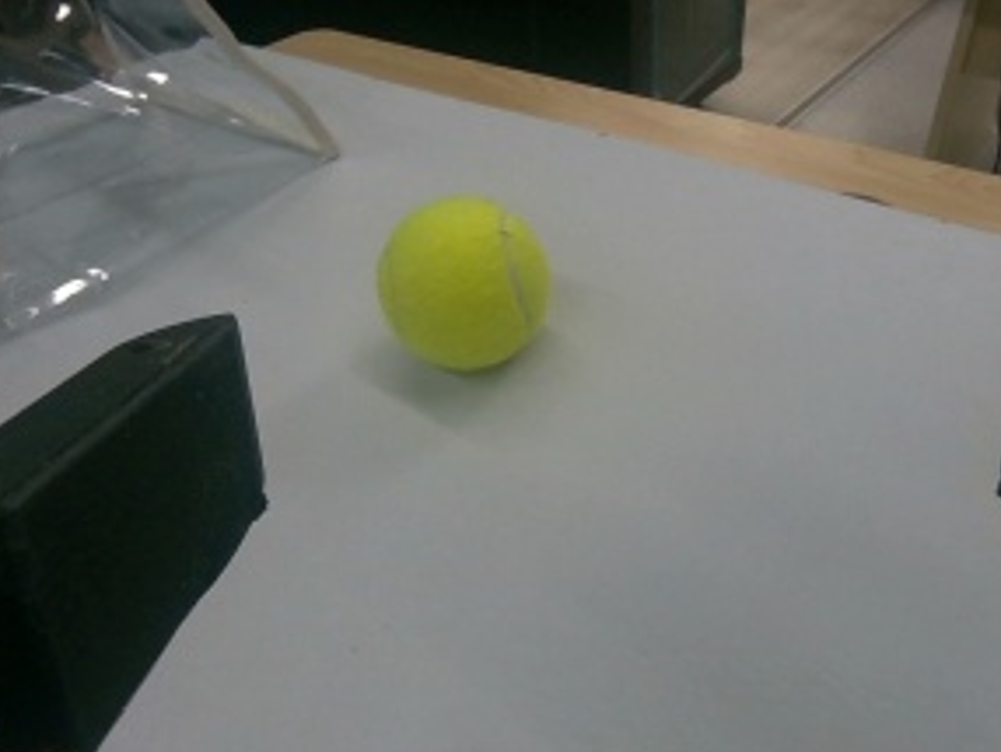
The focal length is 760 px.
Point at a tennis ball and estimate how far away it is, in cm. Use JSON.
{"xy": [460, 271], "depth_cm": 26.8}
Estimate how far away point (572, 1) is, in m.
1.60
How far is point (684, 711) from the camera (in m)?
0.20
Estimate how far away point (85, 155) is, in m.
0.48
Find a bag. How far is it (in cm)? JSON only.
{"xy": [64, 120], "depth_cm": 53.1}
